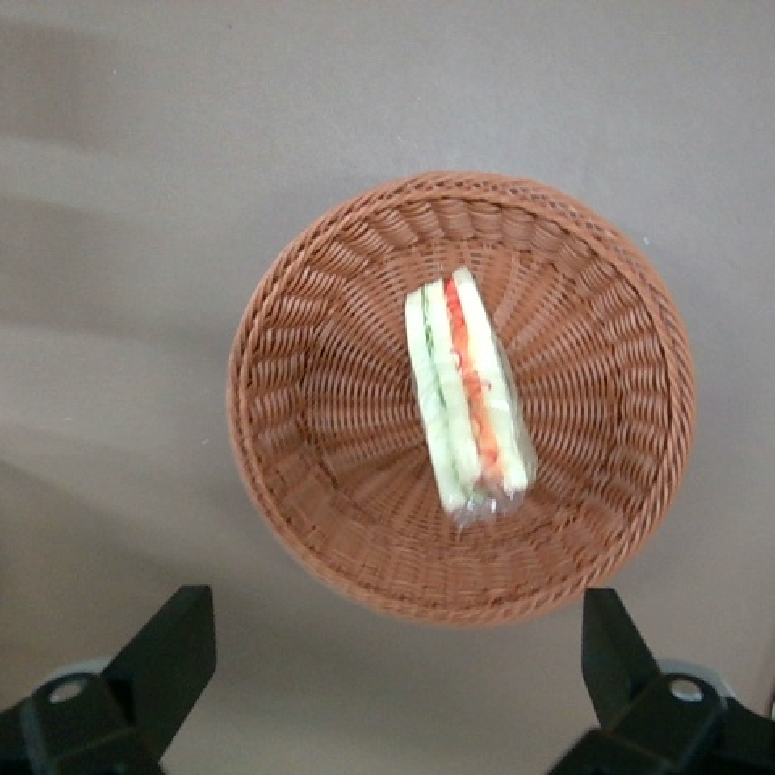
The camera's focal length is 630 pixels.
[INFO] the basket depth value: 44.0 cm
[INFO] the basket width: 28.9 cm
[INFO] the sandwich range from camera: 34.2 cm
